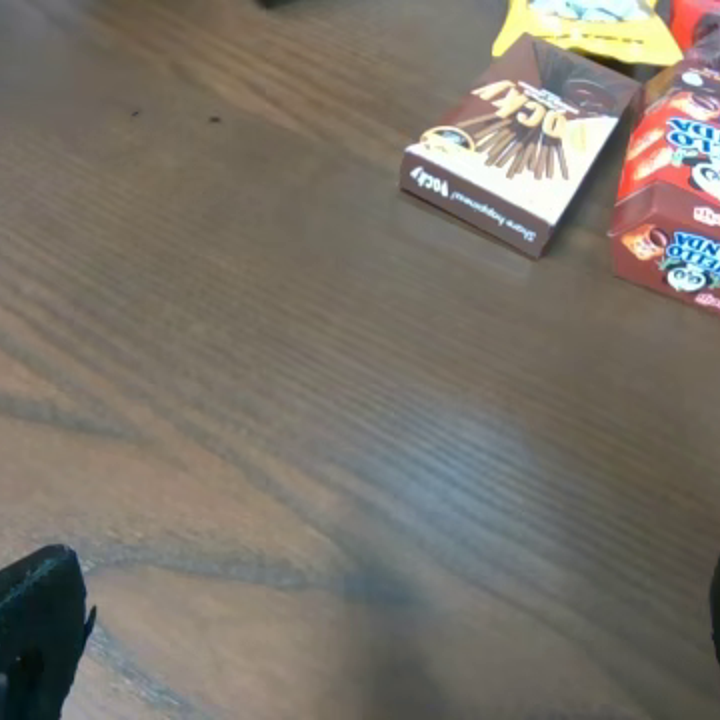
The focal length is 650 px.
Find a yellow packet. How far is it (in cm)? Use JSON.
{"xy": [609, 29], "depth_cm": 38.9}
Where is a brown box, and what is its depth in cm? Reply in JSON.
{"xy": [499, 163], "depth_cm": 29.3}
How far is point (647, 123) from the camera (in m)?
0.322
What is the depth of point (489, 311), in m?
0.276
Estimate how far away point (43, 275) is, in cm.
25.4
